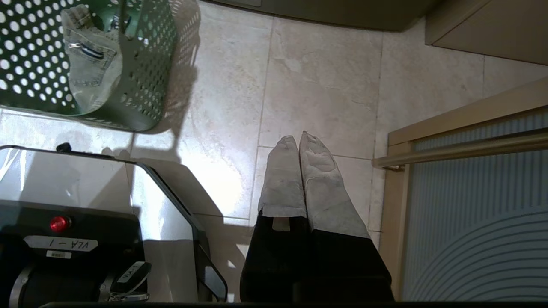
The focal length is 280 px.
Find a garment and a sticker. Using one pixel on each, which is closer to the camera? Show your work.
Garment: pixel (92, 45), depth ≈ 66.1 cm
Sticker: pixel (37, 241), depth ≈ 46.0 cm
Depths: 46.0 < 66.1
Answer: sticker
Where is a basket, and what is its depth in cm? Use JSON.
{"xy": [35, 92], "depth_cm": 59.6}
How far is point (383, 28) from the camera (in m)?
0.816
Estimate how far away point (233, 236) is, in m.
0.751
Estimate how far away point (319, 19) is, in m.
0.800
